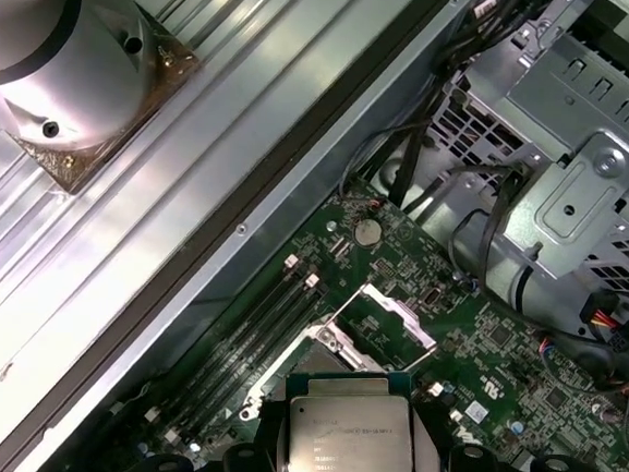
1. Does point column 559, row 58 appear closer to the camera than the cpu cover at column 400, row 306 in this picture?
yes
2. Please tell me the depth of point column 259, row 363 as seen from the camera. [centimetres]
32 cm
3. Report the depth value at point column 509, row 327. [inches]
12 in
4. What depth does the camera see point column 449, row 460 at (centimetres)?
11 cm
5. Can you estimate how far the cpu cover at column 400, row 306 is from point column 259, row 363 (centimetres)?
11 cm
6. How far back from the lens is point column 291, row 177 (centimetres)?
18 cm
